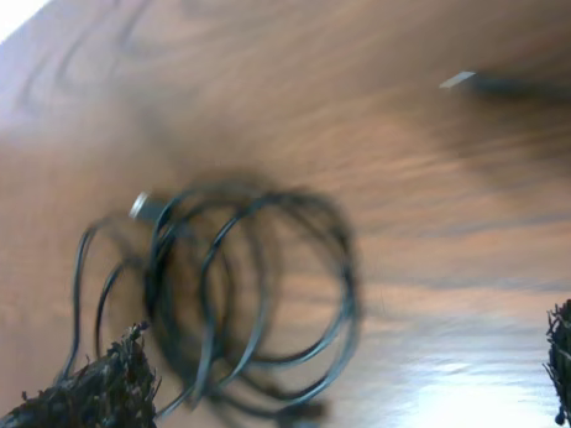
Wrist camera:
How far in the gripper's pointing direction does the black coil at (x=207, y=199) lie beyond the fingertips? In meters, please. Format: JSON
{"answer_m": 0.19}

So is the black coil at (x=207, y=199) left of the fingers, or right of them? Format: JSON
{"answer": "left"}

